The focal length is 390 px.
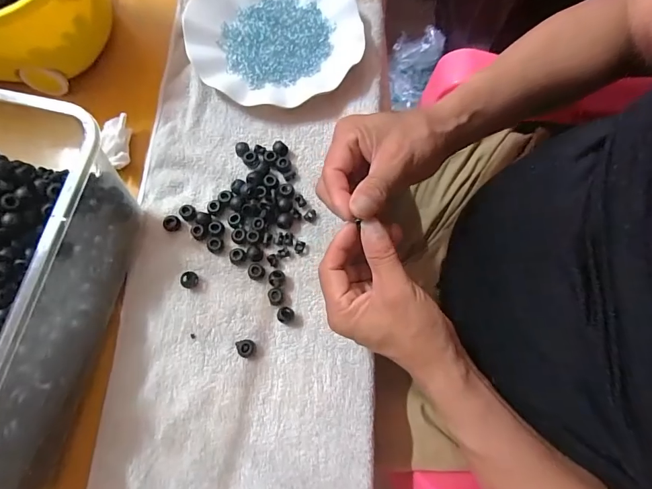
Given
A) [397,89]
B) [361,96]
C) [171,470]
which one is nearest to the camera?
[171,470]

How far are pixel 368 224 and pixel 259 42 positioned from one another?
10.31 inches

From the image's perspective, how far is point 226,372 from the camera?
13.42 inches

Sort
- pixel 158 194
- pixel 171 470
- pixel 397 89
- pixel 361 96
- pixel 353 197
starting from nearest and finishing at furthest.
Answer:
pixel 353 197 < pixel 171 470 < pixel 158 194 < pixel 361 96 < pixel 397 89

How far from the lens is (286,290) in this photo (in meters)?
0.36

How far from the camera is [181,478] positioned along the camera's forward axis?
319mm

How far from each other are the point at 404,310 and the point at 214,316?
176 millimetres

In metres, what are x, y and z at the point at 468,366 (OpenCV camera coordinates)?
(0.107, 0.092, 0.291)

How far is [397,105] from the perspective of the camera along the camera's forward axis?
912 millimetres

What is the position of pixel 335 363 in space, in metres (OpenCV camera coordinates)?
(0.008, 0.106, 0.345)

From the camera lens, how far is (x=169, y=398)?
0.33 metres

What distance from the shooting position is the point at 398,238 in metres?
0.48

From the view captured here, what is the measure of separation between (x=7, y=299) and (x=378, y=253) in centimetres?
30.2

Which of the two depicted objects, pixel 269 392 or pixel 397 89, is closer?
pixel 269 392

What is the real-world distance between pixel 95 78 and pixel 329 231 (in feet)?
1.23

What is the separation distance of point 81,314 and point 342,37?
0.37 m

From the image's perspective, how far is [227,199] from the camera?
14.59 inches

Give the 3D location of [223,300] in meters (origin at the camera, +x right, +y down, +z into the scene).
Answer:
(-0.095, 0.052, 0.357)

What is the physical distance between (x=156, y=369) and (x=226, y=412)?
0.240 ft

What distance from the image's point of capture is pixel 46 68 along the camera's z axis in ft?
1.24

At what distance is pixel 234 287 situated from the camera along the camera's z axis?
14.16 inches

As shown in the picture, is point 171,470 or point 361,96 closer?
point 171,470
